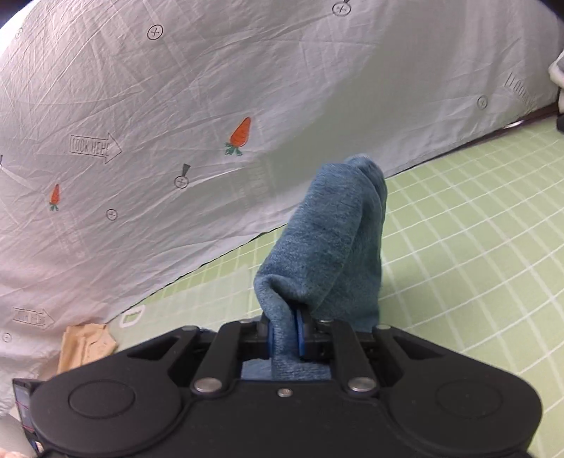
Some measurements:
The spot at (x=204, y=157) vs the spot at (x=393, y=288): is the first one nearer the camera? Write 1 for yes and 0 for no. 0
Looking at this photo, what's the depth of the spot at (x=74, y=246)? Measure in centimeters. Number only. 46.3
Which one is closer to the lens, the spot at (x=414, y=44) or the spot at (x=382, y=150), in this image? spot at (x=414, y=44)
